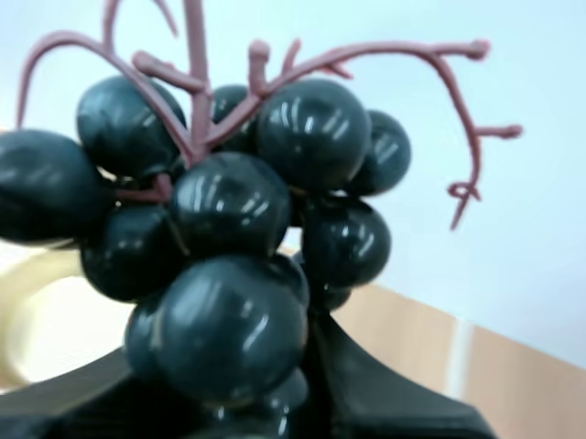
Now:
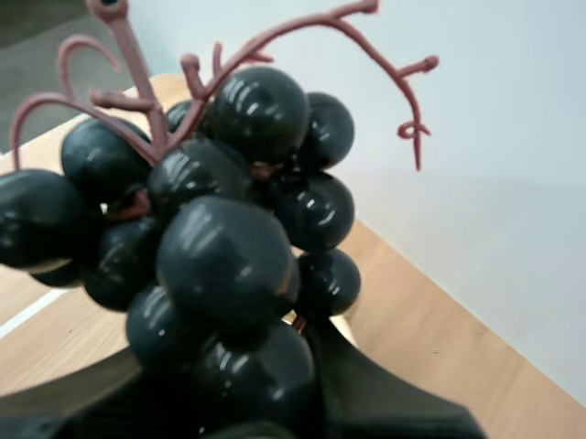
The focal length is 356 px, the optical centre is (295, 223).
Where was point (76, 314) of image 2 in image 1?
out of view
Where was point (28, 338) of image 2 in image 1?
out of view
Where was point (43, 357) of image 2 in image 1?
out of view
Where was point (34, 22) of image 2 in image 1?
out of view
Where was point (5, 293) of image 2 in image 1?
out of view
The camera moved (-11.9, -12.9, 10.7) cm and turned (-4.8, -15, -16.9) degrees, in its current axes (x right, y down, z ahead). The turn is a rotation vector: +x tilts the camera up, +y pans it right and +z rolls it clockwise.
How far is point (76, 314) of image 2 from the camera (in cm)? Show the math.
In image 1: out of view, so can't triangulate
Depth ≈ 36.8 cm
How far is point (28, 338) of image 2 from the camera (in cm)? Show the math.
In image 1: out of view, so can't triangulate
Depth ≈ 35.4 cm
